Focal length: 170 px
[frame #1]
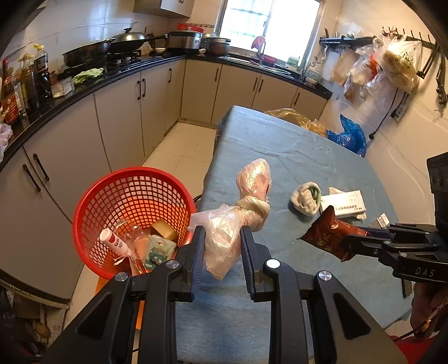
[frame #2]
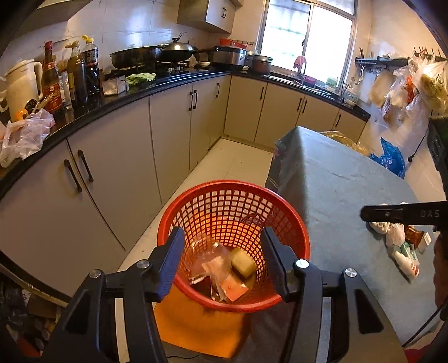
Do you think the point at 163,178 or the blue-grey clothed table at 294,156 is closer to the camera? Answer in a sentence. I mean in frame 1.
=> Comparing the point at 163,178 and the blue-grey clothed table at 294,156, the smaller distance from the camera belongs to the point at 163,178.
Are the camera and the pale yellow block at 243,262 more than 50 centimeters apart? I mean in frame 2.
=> nope
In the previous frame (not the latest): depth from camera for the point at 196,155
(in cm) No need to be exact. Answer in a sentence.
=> From the look of it, the point at 196,155 is 149 centimeters from the camera.
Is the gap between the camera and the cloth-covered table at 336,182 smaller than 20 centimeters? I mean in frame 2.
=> nope
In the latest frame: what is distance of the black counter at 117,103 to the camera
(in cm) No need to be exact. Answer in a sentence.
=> The camera is separated from the black counter at 117,103 by 45 centimeters.
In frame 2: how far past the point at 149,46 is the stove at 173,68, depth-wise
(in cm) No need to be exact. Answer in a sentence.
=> The front-to-back separation from the point at 149,46 back to the stove at 173,68 is 27 centimeters.
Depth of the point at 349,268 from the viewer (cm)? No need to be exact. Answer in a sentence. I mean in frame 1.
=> The estimated depth of the point at 349,268 from the camera is 24 centimeters.
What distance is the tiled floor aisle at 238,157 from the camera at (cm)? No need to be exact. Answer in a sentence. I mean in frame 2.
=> The tiled floor aisle at 238,157 is at a depth of 167 centimeters.
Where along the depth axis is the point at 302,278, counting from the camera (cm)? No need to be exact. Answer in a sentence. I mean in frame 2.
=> The distance between the camera and the point at 302,278 comes out to 6 centimeters.
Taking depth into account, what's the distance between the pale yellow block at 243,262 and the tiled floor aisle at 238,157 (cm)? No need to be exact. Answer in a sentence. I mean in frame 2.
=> The actual distance between the pale yellow block at 243,262 and the tiled floor aisle at 238,157 is close to 144 centimeters.
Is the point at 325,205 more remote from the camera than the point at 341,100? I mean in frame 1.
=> nope
